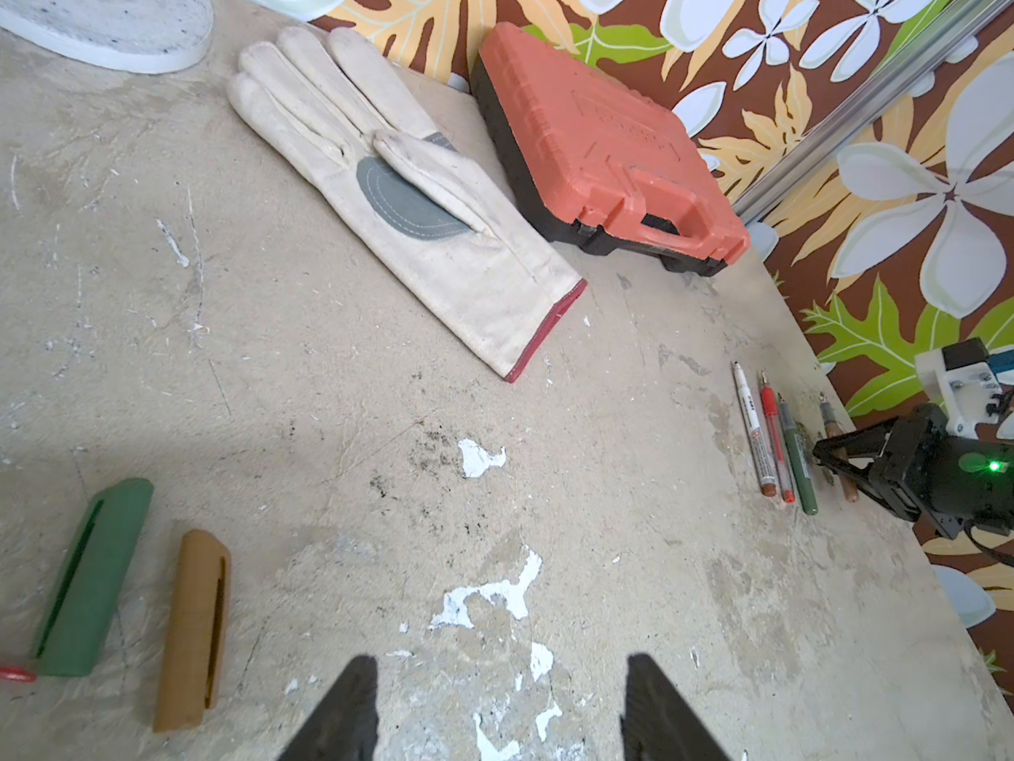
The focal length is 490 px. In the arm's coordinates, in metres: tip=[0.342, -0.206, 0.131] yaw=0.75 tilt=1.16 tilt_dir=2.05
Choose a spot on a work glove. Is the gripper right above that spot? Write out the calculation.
Work glove: at (333, 108)
Spot straight below the gripper: (332, 729)
Error right in the image ~ -0.067 m
Error up in the image ~ 0.308 m
Image right, in the arm's axes = (cos(yaw), sin(yaw)) = (cos(0.75), sin(0.75)) = (0.732, 0.682)
Image up, in the arm's axes = (-sin(yaw), cos(yaw)) = (-0.682, 0.732)
Move = error right * image right + error up * image up = -0.067 * (0.732, 0.682) + 0.308 * (-0.682, 0.732) = (-0.259, 0.180) m
Target = tip + move = (0.342, -0.206) + (-0.259, 0.180) = (0.083, -0.026) m
Distance to move = sqrt((-0.259)**2 + 0.180**2) = 0.315 m
Lined up (within 0.02 m)? 0.315 >= 0.02, so no
